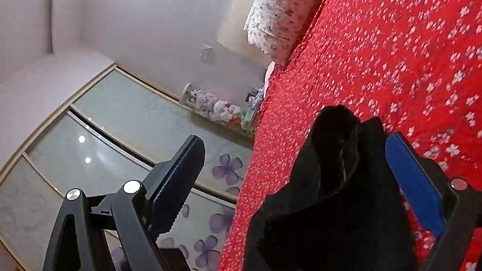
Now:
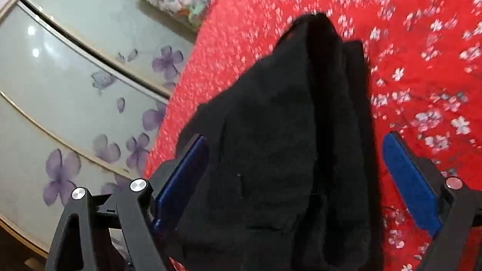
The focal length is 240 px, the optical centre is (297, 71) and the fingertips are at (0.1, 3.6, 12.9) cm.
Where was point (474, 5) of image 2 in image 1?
[451, 61]
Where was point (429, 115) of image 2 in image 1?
[431, 151]
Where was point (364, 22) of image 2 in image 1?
[385, 100]
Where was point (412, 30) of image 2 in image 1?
[415, 96]
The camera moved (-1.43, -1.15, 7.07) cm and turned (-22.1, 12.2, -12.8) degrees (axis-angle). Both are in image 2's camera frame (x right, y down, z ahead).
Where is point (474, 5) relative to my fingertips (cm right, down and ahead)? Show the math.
Same point in image 1: (451, 61)
Lens distortion: too large to triangulate
Depth by eye ≈ 12.1 cm
Right of the camera ≈ 11.6 cm
Down from the camera ≈ -4.3 cm
Offset = (right, down, depth) - fingertips = (11.6, -4.3, 12.1) - (0.1, 3.6, 12.9) = (11.5, -7.9, -0.8) cm
Is that point where the fingertips would close? no
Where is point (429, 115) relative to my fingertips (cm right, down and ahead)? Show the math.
Same point in image 1: (431, 151)
Lens distortion: too large to triangulate
Depth by eye ≈ 11.8 cm
Right of the camera ≈ 7.4 cm
Down from the camera ≈ 2.4 cm
Offset = (right, down, depth) - fingertips = (7.4, 2.4, 11.8) - (0.1, 3.6, 12.9) = (7.3, -1.2, -1.1) cm
Is that point where the fingertips would close? no
